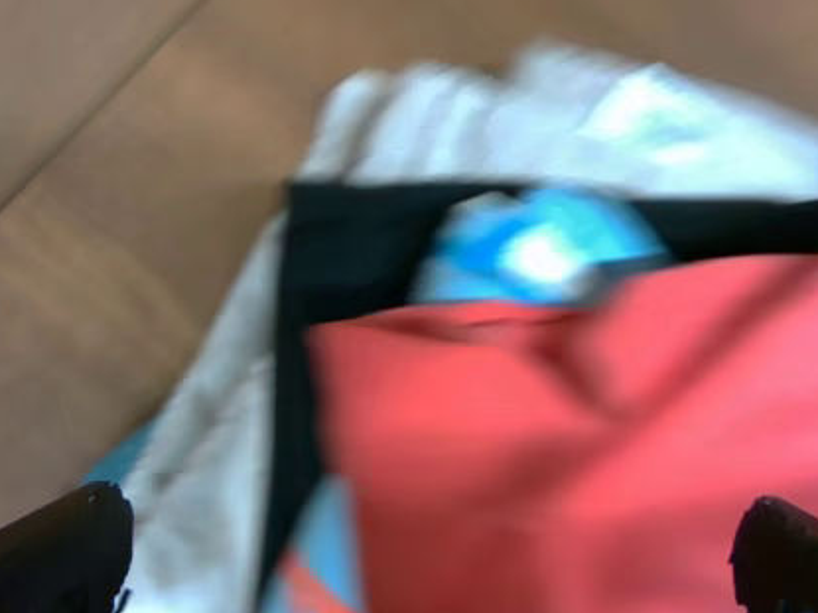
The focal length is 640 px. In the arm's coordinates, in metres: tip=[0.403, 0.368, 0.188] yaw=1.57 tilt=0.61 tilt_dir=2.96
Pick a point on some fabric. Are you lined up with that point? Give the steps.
Fabric: at (643, 401)
Spot straight below the gripper: (378, 430)
Error right in the picture ≈ 0.062 m
Error up in the picture ≈ 0.017 m
Picture right, in the arm's axes = (cos(yaw), sin(yaw)) = (cos(1.57), sin(1.57)) = (0.001, 1.000)
Picture up, in the arm's axes = (-sin(yaw), cos(yaw)) = (-1.000, 0.001)
Move = error right × picture right + error up × picture up = 0.062 × (0.001, 1.000) + 0.017 × (-1.000, 0.001) = (-0.017, 0.062) m
Target = tip + move = (0.403, 0.368) + (-0.017, 0.062) = (0.386, 0.430) m
Length of the move = √((-0.017)² + 0.062²) = 0.064 m
Lined up (within 0.02 m)? 0.064 ≥ 0.02, so no
